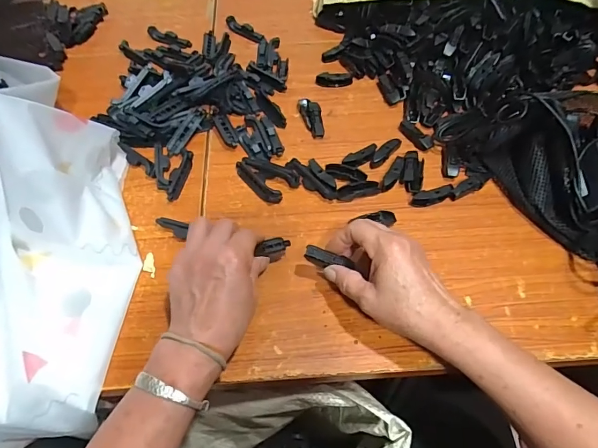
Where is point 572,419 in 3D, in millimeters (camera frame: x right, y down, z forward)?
(194, 139, 286)

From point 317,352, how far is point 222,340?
102mm

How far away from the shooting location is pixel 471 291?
0.415m

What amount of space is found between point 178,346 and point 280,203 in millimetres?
211

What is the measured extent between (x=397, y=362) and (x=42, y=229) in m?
0.368

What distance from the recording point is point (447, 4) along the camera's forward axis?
1.862 ft

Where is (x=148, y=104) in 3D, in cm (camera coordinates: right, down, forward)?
(-19.9, -15.7, 53.0)

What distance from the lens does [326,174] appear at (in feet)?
1.588

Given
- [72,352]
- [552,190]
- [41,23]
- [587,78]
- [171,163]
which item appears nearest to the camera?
[72,352]

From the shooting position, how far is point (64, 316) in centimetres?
39.9

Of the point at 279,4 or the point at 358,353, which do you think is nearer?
the point at 358,353

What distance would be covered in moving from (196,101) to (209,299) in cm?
30.7

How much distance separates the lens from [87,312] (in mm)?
404

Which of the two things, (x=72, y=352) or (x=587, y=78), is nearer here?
(x=72, y=352)

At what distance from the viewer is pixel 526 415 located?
29.5 cm

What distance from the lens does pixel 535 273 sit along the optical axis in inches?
16.69

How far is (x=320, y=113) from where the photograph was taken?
54.0 centimetres

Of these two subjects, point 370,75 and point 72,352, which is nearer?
point 72,352

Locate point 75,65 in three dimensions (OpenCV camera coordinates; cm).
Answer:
(-34.2, -24.2, 61.4)

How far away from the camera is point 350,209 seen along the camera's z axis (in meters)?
0.470

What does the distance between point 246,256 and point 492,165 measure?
32.7 centimetres

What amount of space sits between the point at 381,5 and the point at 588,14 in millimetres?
320

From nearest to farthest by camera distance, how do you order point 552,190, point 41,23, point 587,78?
point 552,190 < point 587,78 < point 41,23
